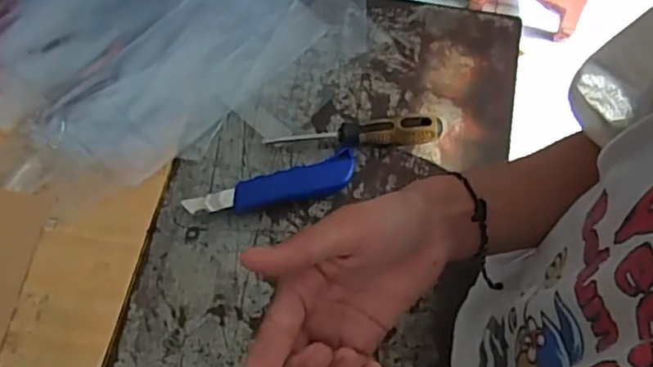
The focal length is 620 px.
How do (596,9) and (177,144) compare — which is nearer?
(177,144)

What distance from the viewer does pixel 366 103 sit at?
0.674 meters

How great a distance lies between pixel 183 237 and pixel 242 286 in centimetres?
8.0

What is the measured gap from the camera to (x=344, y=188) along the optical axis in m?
0.635

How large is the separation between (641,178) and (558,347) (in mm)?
98

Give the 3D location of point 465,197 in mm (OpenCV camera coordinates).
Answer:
(87, 8, 388)

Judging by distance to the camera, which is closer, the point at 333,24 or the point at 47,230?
the point at 47,230

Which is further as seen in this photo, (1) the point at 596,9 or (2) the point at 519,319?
(1) the point at 596,9

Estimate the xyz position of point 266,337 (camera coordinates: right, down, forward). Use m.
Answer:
(-0.029, 0.074, 0.298)

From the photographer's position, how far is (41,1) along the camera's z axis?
0.747m

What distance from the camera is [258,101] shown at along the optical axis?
2.229ft

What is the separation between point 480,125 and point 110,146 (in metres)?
0.395

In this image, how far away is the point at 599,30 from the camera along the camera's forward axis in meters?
1.716

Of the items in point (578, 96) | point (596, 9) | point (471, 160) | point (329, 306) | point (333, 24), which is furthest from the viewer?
point (596, 9)

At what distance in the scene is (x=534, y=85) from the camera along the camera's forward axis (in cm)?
176.5

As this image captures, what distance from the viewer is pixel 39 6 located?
2.443ft

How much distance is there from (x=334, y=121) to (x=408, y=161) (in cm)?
9.1

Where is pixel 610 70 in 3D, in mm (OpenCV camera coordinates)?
(194, -78, 422)

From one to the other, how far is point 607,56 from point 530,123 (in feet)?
4.712

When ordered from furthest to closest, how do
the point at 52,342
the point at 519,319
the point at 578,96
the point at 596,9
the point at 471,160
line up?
the point at 596,9, the point at 471,160, the point at 52,342, the point at 578,96, the point at 519,319

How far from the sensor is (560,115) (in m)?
1.794

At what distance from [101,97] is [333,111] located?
25.3 centimetres

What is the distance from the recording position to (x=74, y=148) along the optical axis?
0.651 m
